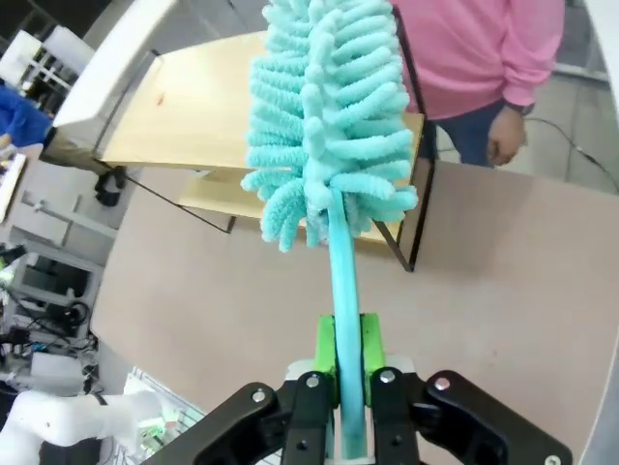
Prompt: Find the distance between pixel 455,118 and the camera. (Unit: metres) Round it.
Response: Approximately 0.66 m

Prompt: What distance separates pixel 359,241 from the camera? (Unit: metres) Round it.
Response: Approximately 0.60 m

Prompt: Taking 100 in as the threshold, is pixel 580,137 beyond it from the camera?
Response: No

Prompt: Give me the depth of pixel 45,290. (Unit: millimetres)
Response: Approximately 1723 mm

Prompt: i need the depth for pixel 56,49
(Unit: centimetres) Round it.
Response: Approximately 290 cm

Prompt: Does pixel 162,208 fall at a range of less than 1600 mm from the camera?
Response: Yes

